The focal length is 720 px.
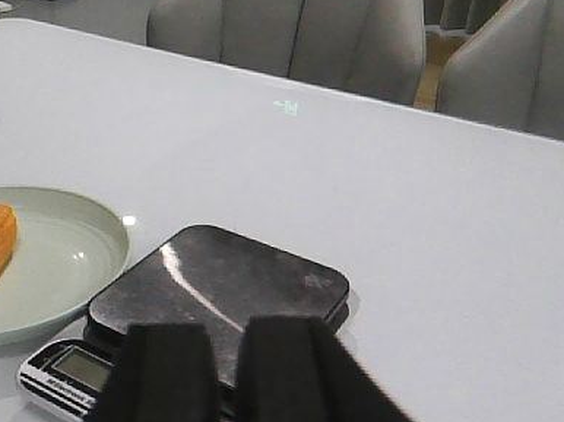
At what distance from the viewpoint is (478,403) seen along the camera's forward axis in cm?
46.9

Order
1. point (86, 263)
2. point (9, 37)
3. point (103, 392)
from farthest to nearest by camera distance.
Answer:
point (9, 37)
point (86, 263)
point (103, 392)

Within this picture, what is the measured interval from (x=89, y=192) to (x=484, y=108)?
65.9 centimetres

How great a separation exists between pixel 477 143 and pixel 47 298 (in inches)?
20.82

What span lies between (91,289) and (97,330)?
0.258 ft

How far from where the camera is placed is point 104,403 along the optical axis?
0.089m

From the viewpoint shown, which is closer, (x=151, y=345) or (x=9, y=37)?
(x=151, y=345)

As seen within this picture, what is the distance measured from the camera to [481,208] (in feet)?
2.291

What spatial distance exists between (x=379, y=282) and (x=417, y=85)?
594mm

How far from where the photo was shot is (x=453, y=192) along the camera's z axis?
72.4 cm

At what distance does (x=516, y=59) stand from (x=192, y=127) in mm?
536

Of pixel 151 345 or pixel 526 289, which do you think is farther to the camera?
pixel 526 289

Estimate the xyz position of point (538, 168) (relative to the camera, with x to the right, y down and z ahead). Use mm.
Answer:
(267, -45, 790)

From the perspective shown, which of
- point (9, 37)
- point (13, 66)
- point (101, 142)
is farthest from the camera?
point (9, 37)

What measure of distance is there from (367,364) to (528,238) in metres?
0.242

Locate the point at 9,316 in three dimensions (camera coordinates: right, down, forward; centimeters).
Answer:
(-18.6, 7.2, 48.2)

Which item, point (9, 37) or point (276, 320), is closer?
point (276, 320)

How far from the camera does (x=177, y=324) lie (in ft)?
0.362

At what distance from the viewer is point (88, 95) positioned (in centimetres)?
87.2

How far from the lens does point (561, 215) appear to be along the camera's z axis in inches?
27.56

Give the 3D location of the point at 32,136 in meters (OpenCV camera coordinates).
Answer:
(-0.270, -0.080, 0.757)

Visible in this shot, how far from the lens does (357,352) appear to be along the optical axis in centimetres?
49.6

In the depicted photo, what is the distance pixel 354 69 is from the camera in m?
1.188
